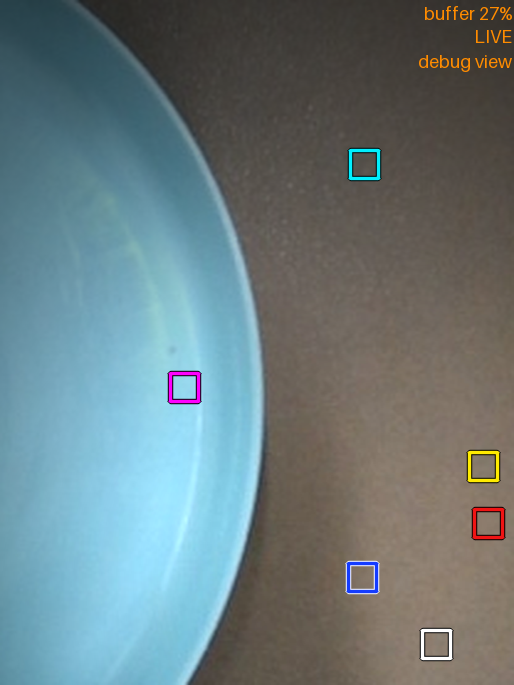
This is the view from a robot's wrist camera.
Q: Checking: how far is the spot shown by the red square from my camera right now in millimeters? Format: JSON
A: {"answer_mm": 178}
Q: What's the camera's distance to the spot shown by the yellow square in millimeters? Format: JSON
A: {"answer_mm": 179}
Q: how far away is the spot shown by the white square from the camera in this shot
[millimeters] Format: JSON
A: {"answer_mm": 175}
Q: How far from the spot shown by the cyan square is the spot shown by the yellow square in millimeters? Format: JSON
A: {"answer_mm": 61}
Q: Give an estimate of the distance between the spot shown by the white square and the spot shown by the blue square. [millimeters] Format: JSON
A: {"answer_mm": 18}
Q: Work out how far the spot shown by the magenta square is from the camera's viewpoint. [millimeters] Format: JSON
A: {"answer_mm": 168}
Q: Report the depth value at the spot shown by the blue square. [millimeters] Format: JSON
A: {"answer_mm": 176}
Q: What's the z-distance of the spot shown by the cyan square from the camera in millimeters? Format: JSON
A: {"answer_mm": 188}
